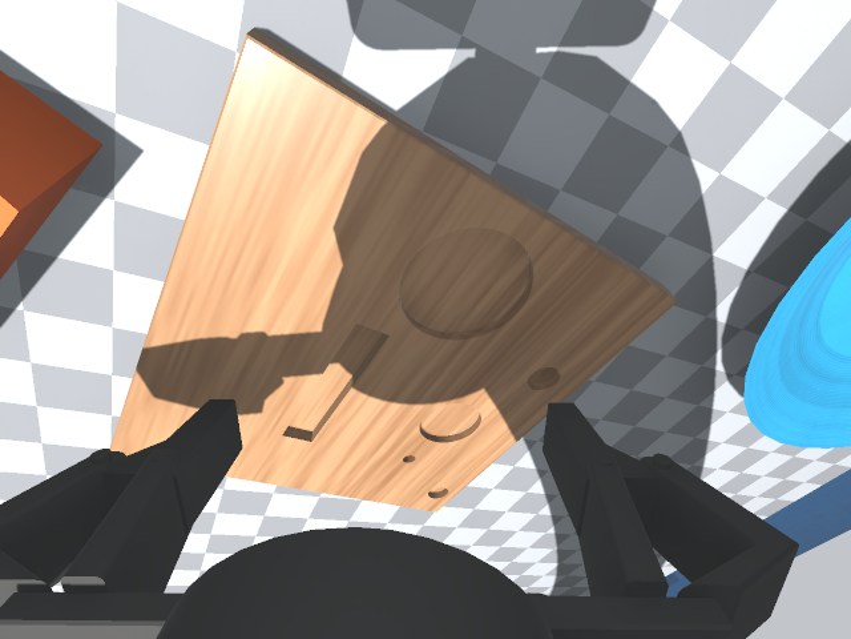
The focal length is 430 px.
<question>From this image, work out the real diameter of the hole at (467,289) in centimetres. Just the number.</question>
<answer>4.4</answer>
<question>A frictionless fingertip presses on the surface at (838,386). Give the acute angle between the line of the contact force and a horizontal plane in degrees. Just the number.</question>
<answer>67</answer>
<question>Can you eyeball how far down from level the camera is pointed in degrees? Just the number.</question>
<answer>49</answer>
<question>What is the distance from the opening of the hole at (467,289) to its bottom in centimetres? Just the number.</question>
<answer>0.4</answer>
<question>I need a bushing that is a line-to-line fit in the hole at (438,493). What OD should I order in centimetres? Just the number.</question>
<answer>1.1</answer>
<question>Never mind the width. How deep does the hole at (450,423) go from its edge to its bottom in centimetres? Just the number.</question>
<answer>0.3</answer>
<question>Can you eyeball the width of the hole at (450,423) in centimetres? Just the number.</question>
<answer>2.7</answer>
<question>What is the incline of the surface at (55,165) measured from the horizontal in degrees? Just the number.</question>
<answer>90</answer>
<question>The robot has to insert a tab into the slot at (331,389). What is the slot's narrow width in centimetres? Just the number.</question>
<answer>1.2</answer>
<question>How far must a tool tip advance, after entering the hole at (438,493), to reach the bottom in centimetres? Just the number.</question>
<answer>0.3</answer>
